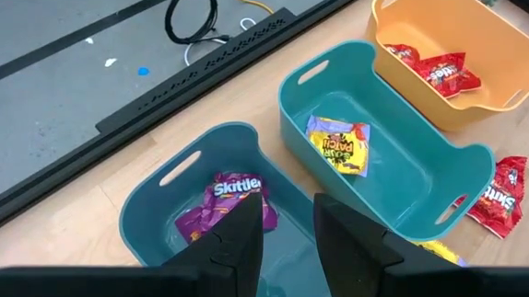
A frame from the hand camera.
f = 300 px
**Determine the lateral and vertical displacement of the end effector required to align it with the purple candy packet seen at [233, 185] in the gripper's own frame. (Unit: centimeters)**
4.5 cm left, 8.1 cm down

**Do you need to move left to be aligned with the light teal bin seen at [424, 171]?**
Nope

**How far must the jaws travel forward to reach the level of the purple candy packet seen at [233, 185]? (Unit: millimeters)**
186 mm

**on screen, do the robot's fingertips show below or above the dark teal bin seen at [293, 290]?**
Above

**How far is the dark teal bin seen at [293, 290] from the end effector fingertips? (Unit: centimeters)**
21.5 cm

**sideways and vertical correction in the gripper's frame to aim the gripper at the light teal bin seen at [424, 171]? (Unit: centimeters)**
17.9 cm right, 8.5 cm down

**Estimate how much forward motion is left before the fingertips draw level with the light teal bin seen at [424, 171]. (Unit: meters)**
0.233 m

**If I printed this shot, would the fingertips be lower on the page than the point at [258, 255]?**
Nope

